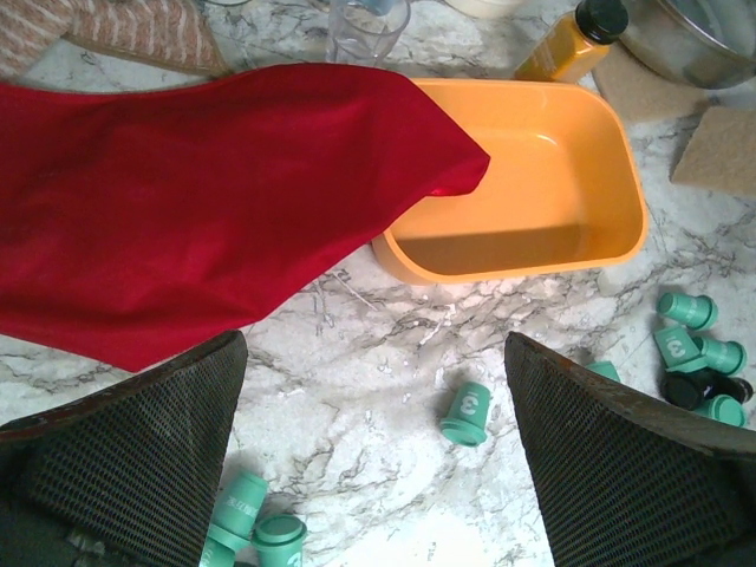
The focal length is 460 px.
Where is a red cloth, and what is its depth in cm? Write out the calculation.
Position in the image: (201, 190)
Opposite edges: (234, 76), (250, 324)
Size in pixels = sqrt((250 - 234)^2 + (324 - 76)^2) = 249 px
Physical size: about 19.4 cm
Distance = focal length * physical size / size in pixels = 460 * 19.4 / 249 = 35.8 cm
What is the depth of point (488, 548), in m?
0.36
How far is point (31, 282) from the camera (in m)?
0.29
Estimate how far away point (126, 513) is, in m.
0.08
